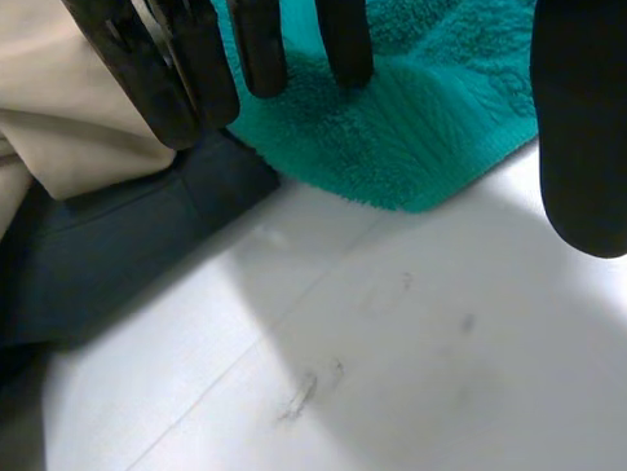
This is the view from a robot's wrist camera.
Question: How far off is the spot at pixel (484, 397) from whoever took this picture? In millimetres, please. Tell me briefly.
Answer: Seen from the camera, the spot at pixel (484, 397) lies at a depth of 149 millimetres.

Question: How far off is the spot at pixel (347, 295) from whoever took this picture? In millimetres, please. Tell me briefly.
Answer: Seen from the camera, the spot at pixel (347, 295) lies at a depth of 185 millimetres.

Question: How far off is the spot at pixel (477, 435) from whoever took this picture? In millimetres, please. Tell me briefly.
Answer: Seen from the camera, the spot at pixel (477, 435) lies at a depth of 145 millimetres.

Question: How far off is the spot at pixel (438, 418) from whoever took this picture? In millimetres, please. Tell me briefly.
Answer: Seen from the camera, the spot at pixel (438, 418) lies at a depth of 151 millimetres.

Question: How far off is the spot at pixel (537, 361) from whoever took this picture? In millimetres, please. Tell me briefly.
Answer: Seen from the camera, the spot at pixel (537, 361) lies at a depth of 148 millimetres.

